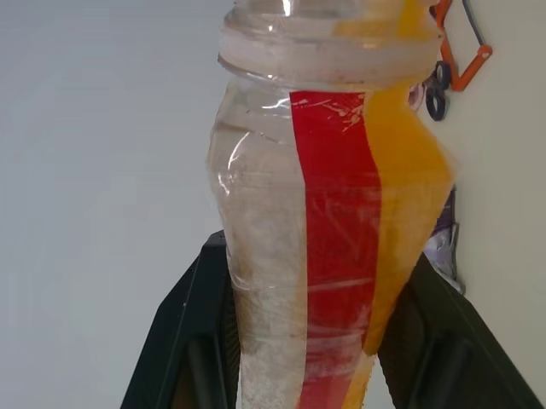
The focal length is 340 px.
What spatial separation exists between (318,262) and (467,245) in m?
0.423

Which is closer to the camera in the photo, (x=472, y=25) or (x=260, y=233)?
(x=260, y=233)

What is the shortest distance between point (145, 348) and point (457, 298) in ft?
0.189

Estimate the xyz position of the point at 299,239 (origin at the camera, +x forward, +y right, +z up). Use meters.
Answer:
(0.060, 0.004, -0.006)

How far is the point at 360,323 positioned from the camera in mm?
67

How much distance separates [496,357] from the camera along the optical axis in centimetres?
6.0

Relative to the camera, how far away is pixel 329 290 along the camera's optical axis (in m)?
0.063

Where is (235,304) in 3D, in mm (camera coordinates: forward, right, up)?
(70, -8, -21)

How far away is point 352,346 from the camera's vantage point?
2.77 inches

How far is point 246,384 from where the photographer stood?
0.265ft

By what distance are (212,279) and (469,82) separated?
49.6 centimetres

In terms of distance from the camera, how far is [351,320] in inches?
2.61

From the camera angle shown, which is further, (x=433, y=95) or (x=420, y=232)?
(x=433, y=95)

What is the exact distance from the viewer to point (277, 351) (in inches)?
2.84

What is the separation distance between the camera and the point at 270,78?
0.060 meters

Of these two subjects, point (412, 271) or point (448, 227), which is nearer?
point (412, 271)

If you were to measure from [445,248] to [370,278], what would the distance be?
0.421m

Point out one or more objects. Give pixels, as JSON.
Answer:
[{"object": "clear bottle", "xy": [328, 213]}]
